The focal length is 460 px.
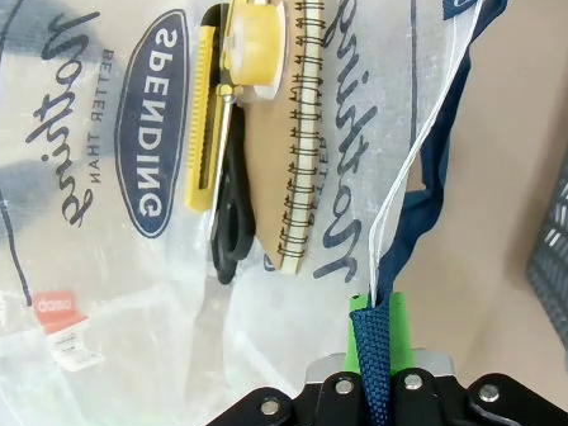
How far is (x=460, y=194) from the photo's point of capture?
1.038 ft

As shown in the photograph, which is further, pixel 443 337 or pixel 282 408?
pixel 443 337

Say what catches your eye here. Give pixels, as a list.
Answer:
- yellow utility knife (203, 121)

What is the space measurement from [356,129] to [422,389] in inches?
3.32

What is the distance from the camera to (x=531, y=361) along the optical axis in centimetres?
31.7

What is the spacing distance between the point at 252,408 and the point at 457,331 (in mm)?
274

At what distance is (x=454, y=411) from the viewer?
0.304 feet

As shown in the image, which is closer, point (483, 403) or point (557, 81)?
point (483, 403)

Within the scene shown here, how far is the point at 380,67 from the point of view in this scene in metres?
0.134

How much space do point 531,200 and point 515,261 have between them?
0.153 feet

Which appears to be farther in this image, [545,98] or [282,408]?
[545,98]

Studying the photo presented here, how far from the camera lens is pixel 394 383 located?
0.340 ft

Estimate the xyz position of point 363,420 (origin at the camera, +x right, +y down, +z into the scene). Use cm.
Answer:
(1.7, 4.5, 9.4)

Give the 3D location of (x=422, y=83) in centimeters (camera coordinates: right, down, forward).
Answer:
(3.8, -3.6, 11.9)

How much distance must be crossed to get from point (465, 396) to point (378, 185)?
0.221 feet

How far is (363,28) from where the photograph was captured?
140mm

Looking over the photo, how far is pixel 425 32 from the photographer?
0.117m

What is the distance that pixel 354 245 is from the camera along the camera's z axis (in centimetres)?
15.0
